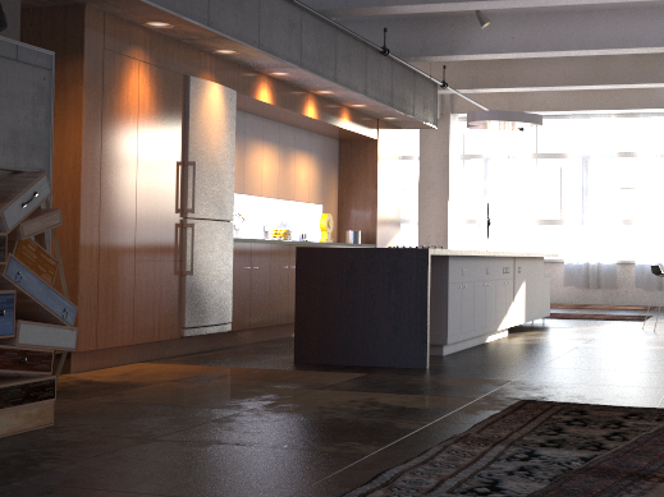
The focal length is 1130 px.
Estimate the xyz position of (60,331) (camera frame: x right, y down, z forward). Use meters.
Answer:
(-1.41, 0.43, 6.00)

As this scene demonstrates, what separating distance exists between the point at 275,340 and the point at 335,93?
292 centimetres

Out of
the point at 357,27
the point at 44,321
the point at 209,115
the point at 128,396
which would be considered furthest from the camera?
the point at 357,27

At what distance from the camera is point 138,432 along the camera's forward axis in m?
5.69

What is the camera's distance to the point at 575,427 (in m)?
5.84

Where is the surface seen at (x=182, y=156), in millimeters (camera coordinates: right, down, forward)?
(-1290, -797, 9837)

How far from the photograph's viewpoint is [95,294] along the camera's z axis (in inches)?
338

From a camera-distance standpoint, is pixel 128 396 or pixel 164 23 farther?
pixel 164 23

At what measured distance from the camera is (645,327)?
48.5 feet

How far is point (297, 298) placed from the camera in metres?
9.41

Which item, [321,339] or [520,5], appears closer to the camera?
[321,339]

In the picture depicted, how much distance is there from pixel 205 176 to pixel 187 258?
773 millimetres

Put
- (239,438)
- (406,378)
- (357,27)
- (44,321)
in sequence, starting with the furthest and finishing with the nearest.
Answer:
(357,27)
(406,378)
(44,321)
(239,438)

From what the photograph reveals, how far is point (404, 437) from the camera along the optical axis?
5599 mm

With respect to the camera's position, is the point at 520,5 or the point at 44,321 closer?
the point at 44,321

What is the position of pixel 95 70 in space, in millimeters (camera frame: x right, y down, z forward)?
(-1766, -1330, 8523)

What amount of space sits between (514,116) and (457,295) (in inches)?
186

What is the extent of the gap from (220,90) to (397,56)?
3.92 meters

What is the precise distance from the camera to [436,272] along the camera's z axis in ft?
33.3

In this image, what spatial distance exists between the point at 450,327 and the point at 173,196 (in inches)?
108

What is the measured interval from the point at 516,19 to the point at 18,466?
10672 mm

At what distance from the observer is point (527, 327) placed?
570 inches

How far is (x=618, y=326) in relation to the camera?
1499 cm
